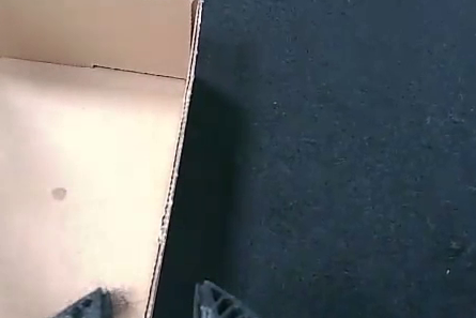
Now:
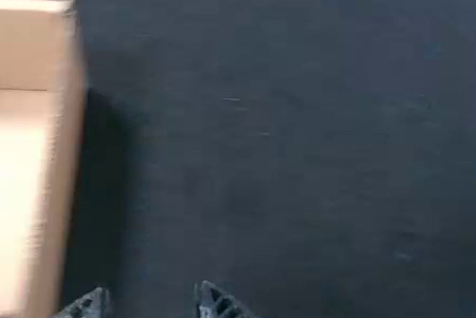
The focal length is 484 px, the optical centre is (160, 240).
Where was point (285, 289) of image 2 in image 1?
[328, 298]
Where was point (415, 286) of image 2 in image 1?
[461, 303]
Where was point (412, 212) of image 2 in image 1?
[461, 228]
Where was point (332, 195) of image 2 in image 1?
[380, 206]
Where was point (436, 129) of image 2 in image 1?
out of view
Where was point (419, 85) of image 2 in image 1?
[474, 100]
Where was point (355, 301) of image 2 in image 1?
[400, 314]
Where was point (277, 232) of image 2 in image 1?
[323, 240]
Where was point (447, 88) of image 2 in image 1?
out of view
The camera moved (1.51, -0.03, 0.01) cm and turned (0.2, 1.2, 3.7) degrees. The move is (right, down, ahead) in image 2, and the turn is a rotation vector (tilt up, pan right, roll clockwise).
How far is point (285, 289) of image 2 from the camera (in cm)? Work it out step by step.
Same point in image 1: (328, 298)
Lens distortion: small
Without the rotation = (328, 298) rotated by (-0.2, -1.2, -3.7) degrees = (320, 289)
Disparity in x = 320 - 285 = 35 px
Pixels from centre = 320 - 160 = 160 px
Depth = (focal length * move right - pixels from centre * move ahead) / disparity = (484 * 1.51 - 160 * 0.01) / 35 = (730.84 - 1.6) / 35 = 729.24 / 35 = 20.8 cm
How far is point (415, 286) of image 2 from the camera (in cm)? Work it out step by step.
Same point in image 1: (461, 303)
Lens distortion: small
Without the rotation = (461, 303) rotated by (-0.2, -1.2, -3.7) degrees = (451, 285)
Disparity in x = 451 - 415 = 36 px
Pixels from centre = 451 - 160 = 291 px
Depth = (focal length * move right - pixels from centre * move ahead) / disparity = (484 * 1.51 - 291 * 0.01) / 36 = (730.84 - 2.91) / 36 = 727.93 / 36 = 20.2 cm
